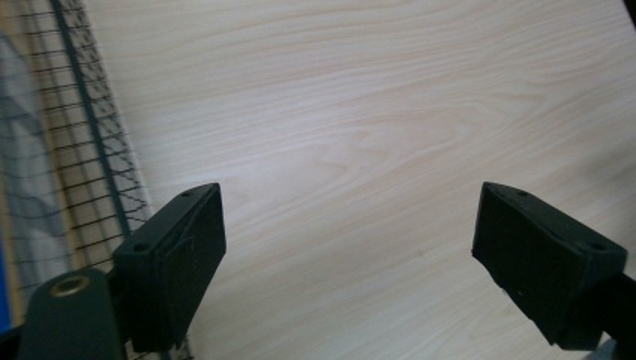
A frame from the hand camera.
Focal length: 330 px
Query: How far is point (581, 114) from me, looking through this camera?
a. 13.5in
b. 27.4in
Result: a.
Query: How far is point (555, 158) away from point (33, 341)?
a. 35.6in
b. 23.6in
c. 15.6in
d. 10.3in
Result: c.
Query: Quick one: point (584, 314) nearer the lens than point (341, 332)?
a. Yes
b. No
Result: a.
